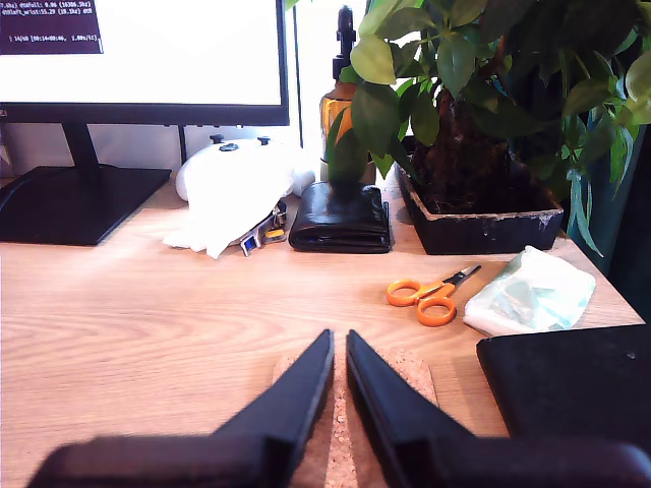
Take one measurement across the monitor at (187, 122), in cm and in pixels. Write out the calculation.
Physical span ≈ 25.6 cm
Edge pixels: (13, 122), (288, 122)
Span in the image = 288 − 13 = 275 px
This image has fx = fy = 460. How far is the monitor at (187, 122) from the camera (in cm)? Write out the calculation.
Depth = focal length × physical span / span in the image = 460 × 25.6 / 275 = 42.8 cm
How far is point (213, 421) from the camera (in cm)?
27.0
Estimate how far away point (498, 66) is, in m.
0.374
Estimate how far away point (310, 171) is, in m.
0.528
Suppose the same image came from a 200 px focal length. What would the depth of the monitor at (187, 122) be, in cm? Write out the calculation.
Depth = focal length × physical span / span in the image = 200 × 25.6 / 275 = 18.6 cm
